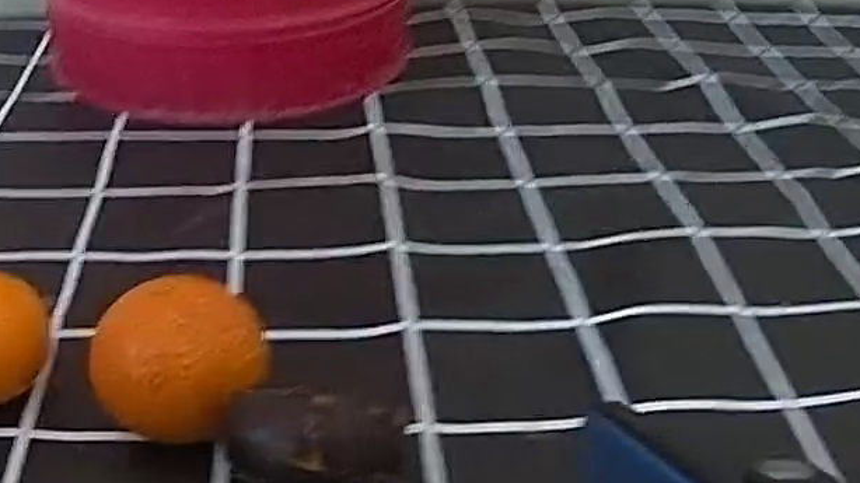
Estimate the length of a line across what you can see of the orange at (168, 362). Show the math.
Physical span ≈ 3.7 cm
Endpoints: (117, 422), (229, 293)
Apparent span = √((229 − 117)² + (422 − 293)²) = 171 px
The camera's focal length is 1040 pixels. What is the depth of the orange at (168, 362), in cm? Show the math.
Depth = focal length × physical span ÷ apparent span = 1040 × 3.7 ÷ 171 = 22.5 cm
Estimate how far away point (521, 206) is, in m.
0.313
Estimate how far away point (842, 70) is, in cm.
40.7
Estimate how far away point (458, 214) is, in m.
0.309
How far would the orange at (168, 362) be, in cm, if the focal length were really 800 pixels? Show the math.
Depth = focal length × physical span ÷ apparent span = 800 × 3.7 ÷ 171 = 17.3 cm
